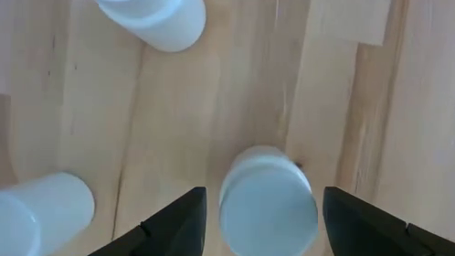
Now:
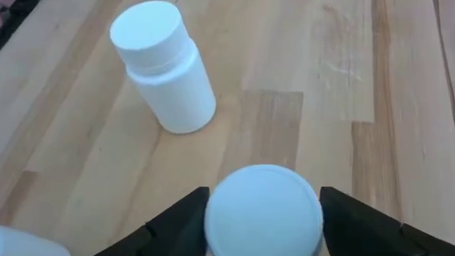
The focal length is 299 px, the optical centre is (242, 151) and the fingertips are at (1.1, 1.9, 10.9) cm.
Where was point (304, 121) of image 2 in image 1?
[308, 39]
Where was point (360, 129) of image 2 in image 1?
[365, 53]
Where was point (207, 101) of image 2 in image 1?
[197, 19]
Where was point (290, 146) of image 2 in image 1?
[290, 71]
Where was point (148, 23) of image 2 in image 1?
out of view
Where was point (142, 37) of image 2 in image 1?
out of view
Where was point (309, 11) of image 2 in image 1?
out of view
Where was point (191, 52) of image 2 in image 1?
out of view
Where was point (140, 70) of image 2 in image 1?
[123, 14]
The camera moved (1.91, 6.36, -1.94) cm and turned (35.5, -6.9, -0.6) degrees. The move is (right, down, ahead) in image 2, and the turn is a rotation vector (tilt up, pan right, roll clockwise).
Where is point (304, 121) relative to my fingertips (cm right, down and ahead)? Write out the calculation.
In image 1: (308, 39)
Lens distortion: small
Without the rotation = (308, 39) rotated by (-35.5, 6.9, 0.6) degrees = (346, 232)
Shift in y = 232 - 121 = 111 px
Pixels from centre = 232 - 151 = 81 px
Depth = (focal length * move down - pixels from centre * move ahead) / shift = (299 * 6.36 - 81 * (-1.94)) / 111 = (1901.64 - (-157.14)) / 111 = 2058.78 / 111 = 18.5 cm
Right of the camera = (x - centre x) * depth / focal length = (304 - 242) * 18.5 / 299 = 3.8 cm
Down from the camera = (y - centre y) * depth / focal length = (121 - 151) * 18.5 / 299 = -1.9 cm
Offset = (right, down, depth) - fingertips = (3.8, -1.9, 18.5) - (1.1, 1.9, 10.9) = (2.7, -3.8, 7.6) cm
Between the fingers? no
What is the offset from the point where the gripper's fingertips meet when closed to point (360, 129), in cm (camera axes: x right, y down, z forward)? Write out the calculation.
In image 1: (365, 53)
Lens distortion: small
Without the rotation = (365, 53) rotated by (-35.5, 6.9, 0.6) degrees = (410, 246)
Shift in y = 246 - 129 = 117 px
Pixels from centre = 246 - 151 = 95 px
Depth = (focal length * move down - pixels from centre * move ahead) / shift = (299 * 6.36 - 95 * (-1.94)) / 117 = (1901.64 - (-184.3)) / 117 = 2085.94 / 117 = 17.8 cm
Right of the camera = (x - centre x) * depth / focal length = (360 - 242) * 17.8 / 299 = 7.0 cm
Down from the camera = (y - centre y) * depth / focal length = (129 - 151) * 17.8 / 299 = -1.3 cm
Offset = (right, down, depth) - fingertips = (7.0, -1.3, 17.8) - (1.1, 1.9, 10.9) = (5.9, -3.2, 6.9) cm
Between the fingers? no
